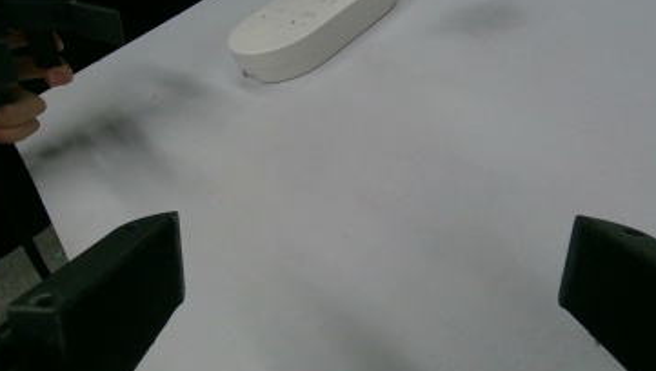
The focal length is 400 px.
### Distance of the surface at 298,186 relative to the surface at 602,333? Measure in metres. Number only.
0.185

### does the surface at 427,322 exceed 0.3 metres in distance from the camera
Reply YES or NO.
NO

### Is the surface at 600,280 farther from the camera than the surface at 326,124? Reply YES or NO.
NO

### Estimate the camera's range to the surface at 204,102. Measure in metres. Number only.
0.353

